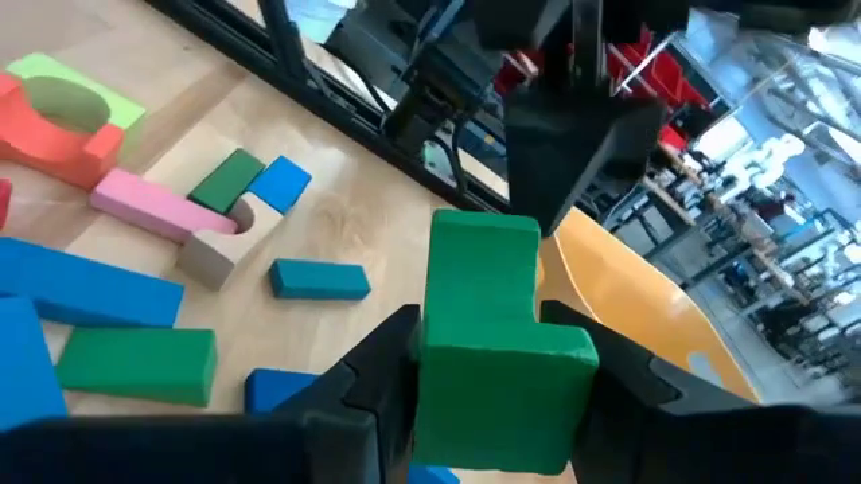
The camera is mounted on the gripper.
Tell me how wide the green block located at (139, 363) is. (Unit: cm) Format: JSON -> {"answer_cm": 3.1}
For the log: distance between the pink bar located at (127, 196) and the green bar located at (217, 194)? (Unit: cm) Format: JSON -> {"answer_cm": 5.3}
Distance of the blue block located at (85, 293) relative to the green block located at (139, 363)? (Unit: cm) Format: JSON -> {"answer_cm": 4.2}
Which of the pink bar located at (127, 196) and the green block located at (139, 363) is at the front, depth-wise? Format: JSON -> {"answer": "green block"}
